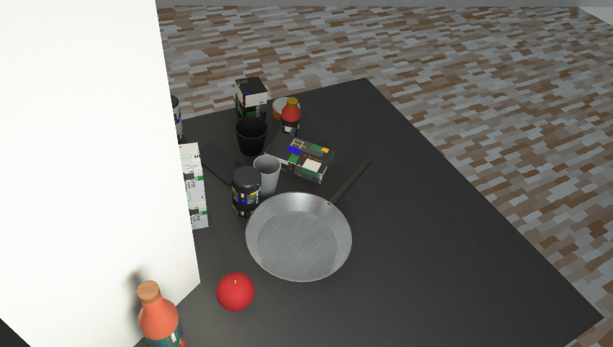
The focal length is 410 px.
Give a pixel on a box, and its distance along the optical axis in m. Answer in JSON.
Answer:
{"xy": [251, 97], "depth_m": 1.123}

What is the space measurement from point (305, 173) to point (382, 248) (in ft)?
0.910

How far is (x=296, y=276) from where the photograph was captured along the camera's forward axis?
884mm

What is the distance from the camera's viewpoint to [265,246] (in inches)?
36.43

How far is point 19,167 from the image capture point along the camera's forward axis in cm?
38.3

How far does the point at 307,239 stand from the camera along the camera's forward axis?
0.952 meters

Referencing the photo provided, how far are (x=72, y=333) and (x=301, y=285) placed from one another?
0.438 meters

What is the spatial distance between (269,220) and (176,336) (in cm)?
35.3

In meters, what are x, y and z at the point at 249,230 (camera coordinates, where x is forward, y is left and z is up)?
(0.913, 0.127, -0.127)

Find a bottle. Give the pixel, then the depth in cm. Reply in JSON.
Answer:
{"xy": [158, 318], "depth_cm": 62.8}

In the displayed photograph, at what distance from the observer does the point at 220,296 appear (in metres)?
0.784

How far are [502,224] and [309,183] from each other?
20.22 inches

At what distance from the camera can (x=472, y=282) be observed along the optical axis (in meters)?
0.930

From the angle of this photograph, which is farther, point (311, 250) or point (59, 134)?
point (311, 250)

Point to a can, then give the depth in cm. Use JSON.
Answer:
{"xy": [246, 190], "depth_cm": 89.5}

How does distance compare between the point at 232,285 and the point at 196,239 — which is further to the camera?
the point at 196,239

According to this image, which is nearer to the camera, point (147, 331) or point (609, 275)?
point (147, 331)

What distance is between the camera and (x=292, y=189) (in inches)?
41.56

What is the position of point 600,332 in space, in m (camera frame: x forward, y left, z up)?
(1.764, -1.276, -0.692)

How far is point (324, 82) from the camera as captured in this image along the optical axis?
2.790 metres

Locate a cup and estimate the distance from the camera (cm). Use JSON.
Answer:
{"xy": [268, 180], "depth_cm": 95.9}
